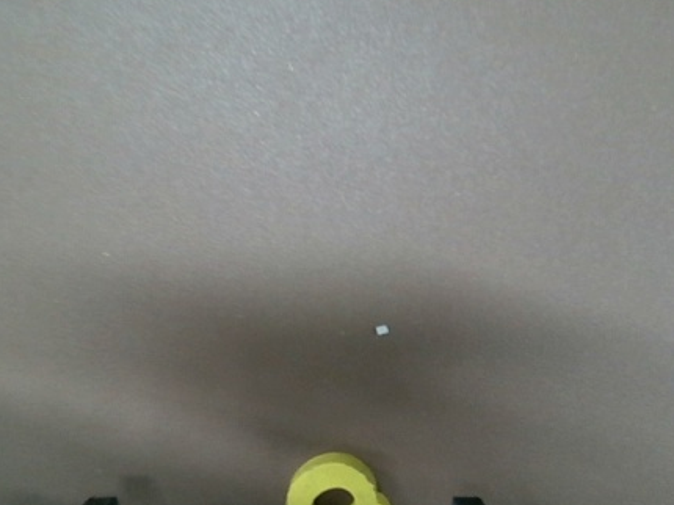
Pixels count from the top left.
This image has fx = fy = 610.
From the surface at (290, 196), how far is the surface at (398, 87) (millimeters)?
40
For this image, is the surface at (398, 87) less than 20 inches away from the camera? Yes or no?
Yes
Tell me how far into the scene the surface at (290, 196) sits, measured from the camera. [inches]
6.3
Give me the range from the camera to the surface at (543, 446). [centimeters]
16.6
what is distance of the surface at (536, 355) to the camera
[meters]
0.164
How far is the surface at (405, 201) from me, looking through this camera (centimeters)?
16.1
